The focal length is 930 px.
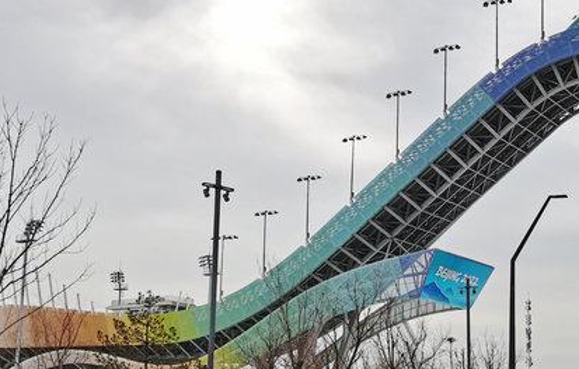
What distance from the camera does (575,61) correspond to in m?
62.2

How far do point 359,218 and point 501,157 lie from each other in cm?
1234

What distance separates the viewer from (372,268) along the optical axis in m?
64.2

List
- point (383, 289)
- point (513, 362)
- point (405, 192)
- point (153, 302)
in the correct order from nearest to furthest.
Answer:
point (513, 362) < point (153, 302) < point (383, 289) < point (405, 192)

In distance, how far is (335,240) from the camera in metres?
75.5

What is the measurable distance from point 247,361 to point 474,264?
1785 centimetres

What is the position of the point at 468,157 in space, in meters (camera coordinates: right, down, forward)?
(13.81, -2.05, 70.73)

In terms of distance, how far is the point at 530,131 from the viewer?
7079 centimetres

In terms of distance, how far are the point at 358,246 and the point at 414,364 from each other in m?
25.0

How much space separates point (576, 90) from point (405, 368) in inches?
915

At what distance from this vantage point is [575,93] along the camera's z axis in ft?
217

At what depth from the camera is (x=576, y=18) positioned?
6432cm

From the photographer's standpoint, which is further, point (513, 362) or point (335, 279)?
point (335, 279)

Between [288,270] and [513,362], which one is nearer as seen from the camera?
[513,362]

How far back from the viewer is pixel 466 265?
66.8 m

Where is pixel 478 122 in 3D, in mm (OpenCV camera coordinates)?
(13799, -4501, 66968)

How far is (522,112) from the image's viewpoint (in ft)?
219

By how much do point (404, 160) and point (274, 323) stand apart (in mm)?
16627

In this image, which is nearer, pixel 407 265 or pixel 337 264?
pixel 407 265

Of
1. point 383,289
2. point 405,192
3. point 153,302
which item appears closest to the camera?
point 153,302

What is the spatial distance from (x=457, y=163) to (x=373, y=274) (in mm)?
13464

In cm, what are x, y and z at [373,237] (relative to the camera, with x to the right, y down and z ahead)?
(712, 450, 7829)

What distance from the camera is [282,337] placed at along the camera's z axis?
197ft
